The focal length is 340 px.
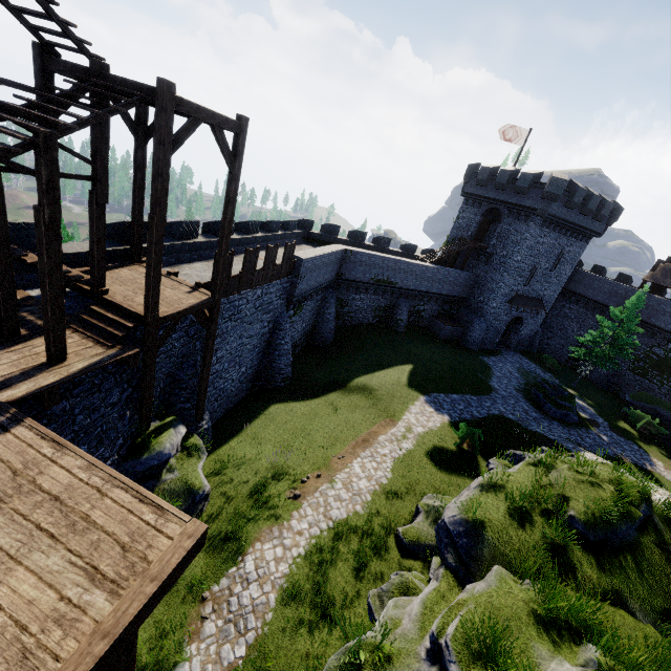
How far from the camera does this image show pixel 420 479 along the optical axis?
1600 centimetres

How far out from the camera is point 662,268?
34.3m

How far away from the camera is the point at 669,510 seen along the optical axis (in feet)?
36.6

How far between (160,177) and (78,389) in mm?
5801

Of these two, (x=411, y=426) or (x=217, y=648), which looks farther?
(x=411, y=426)

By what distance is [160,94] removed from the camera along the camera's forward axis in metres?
7.55

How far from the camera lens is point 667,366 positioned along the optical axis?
32.9 m

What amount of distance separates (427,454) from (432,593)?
10.1m

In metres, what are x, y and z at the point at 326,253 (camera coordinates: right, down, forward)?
(-0.64, -5.89, 24.00)

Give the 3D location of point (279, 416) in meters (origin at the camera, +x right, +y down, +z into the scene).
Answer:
(-3.36, 4.87, 20.11)

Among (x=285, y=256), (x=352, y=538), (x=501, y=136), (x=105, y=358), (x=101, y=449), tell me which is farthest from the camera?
(x=501, y=136)

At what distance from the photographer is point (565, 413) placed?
25484 mm

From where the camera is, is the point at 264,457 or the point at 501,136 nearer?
the point at 264,457

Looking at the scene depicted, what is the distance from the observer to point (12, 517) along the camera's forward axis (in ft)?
16.5

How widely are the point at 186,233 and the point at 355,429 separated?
13.9m

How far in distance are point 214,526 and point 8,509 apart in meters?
8.37

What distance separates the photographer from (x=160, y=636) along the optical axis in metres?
9.10

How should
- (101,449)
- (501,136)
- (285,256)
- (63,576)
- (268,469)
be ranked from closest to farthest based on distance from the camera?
(63,576)
(101,449)
(268,469)
(285,256)
(501,136)

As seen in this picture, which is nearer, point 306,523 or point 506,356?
point 306,523

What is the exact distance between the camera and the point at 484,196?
35.0m

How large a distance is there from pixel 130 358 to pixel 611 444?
3146 centimetres

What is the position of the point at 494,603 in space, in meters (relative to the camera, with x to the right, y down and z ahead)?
(3.35, 5.65, 7.07)

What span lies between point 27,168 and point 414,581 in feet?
45.0
